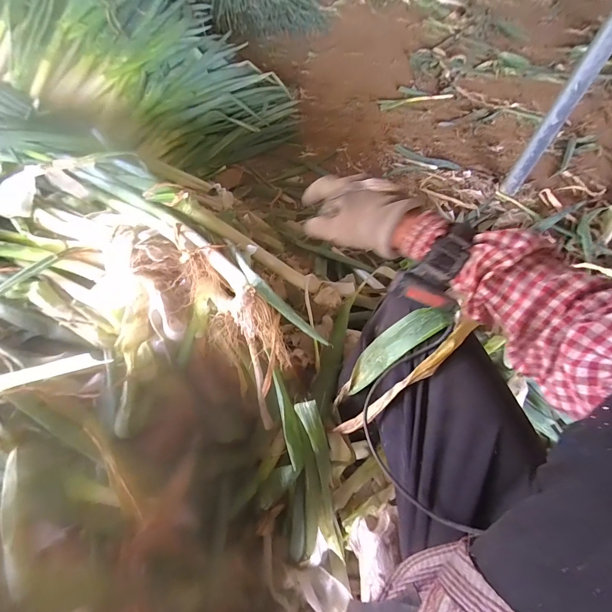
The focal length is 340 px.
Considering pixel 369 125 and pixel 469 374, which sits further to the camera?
pixel 369 125

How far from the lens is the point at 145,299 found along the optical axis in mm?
589

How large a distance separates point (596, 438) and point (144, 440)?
1.708ft

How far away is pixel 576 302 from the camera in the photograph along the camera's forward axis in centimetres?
28.4

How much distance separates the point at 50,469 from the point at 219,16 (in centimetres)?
231.1

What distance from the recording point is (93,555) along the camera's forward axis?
1.386ft

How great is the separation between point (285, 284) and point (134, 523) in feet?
1.526

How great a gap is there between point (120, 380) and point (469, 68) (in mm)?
2485

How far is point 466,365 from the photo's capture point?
0.396 metres

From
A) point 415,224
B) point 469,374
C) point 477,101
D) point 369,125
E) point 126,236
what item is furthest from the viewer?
point 477,101

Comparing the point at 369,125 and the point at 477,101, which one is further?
the point at 477,101

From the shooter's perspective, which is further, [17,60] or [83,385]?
[17,60]

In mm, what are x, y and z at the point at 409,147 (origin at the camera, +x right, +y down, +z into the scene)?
(438, -673, 1443)

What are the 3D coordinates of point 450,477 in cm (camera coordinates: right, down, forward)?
(15.6, 18.5, 36.6)

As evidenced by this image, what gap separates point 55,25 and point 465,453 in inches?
58.40

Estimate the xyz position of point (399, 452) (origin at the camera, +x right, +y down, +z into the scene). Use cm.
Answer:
(11.3, 17.8, 41.4)

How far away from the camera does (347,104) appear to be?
1627 mm

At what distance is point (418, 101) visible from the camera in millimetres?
1690

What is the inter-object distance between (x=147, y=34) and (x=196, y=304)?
1.097 meters

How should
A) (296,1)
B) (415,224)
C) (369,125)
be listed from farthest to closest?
1. (296,1)
2. (369,125)
3. (415,224)

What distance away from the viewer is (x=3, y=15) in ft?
3.256

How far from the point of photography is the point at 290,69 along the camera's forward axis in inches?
68.99

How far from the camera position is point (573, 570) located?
0.171 meters
